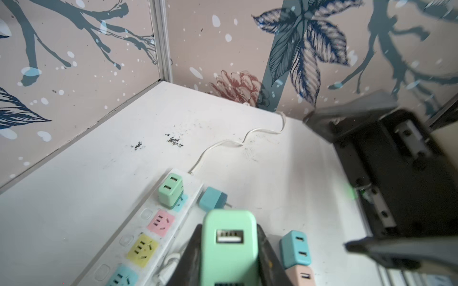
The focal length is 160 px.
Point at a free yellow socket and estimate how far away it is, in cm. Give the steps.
Pixel: (140, 253)
Edges: (133, 244), (152, 256)
Span in pixels = sqrt((152 - 133)^2 + (256 - 244)^2) = 22 px
Physical span ≈ 3.4 cm
Depth = focal length * physical span / span in pixels = 160 * 3.4 / 22 = 24.7 cm
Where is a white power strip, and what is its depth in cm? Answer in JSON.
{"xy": [113, 260], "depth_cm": 23.2}
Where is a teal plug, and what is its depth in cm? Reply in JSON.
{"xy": [170, 190], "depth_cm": 26.8}
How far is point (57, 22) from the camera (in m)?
0.351
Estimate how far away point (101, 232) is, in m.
0.279
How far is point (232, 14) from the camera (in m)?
0.511
